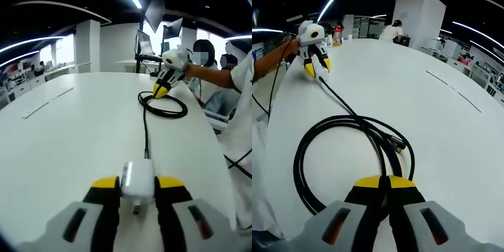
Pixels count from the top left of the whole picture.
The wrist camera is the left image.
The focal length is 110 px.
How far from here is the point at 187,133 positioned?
0.22 metres

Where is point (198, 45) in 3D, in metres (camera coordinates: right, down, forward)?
(0.541, -0.623, 0.540)

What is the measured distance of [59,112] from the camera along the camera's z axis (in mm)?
298

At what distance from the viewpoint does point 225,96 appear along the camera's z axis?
1.869 feet

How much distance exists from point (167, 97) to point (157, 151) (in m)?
0.26

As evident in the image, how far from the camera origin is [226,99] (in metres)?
0.58

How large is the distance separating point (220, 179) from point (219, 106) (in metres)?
0.83

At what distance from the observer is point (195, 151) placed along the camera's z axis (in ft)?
0.56

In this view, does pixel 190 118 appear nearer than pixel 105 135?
No

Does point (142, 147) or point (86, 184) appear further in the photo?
point (142, 147)

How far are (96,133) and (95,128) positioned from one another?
18mm

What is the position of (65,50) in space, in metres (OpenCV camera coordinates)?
(-3.087, -3.685, 3.925)

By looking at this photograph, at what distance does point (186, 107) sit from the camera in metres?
0.32

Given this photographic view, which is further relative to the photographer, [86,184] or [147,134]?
[147,134]

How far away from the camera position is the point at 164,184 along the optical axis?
85 mm

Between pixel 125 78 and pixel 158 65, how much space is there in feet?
4.38

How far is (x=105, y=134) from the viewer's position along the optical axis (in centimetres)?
21.8
